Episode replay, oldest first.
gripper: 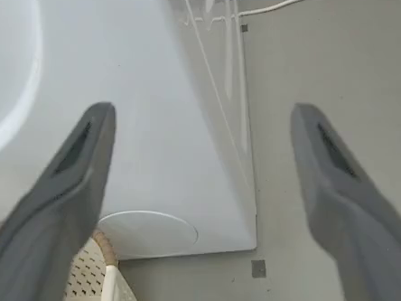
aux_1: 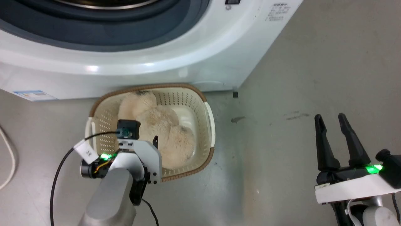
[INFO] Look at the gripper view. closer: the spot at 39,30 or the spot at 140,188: The spot at 39,30.
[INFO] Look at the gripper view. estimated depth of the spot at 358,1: 77.2 centimeters.
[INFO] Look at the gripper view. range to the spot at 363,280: 7.4 centimeters.
